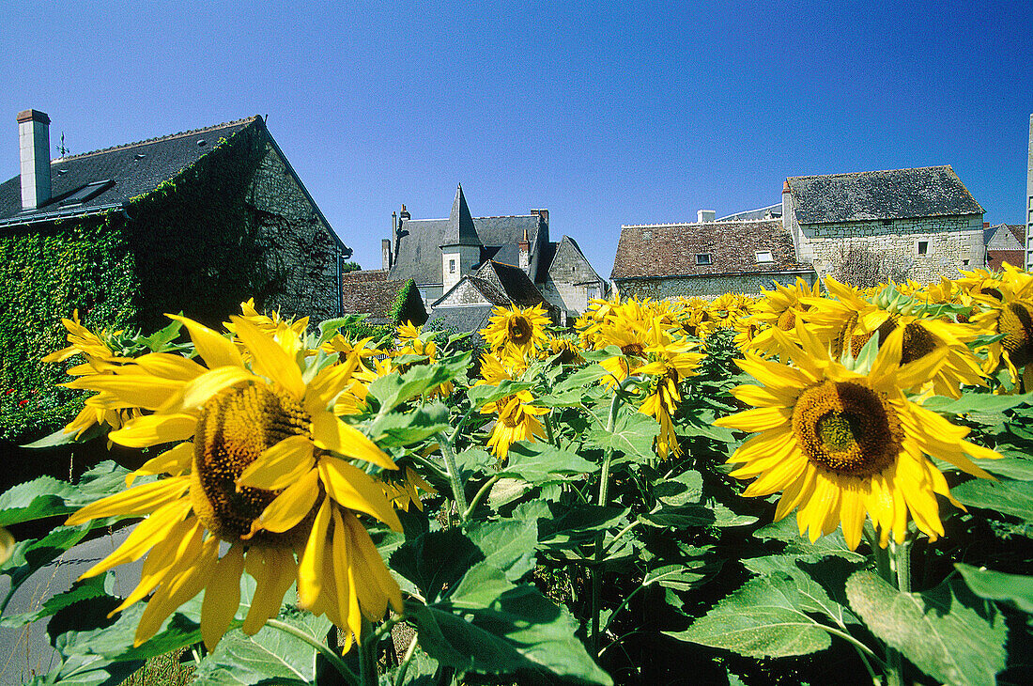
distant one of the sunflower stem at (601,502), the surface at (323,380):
sunflower stem at (601,502)
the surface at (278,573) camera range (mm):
1040
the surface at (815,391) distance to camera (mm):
1147
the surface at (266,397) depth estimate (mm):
1032
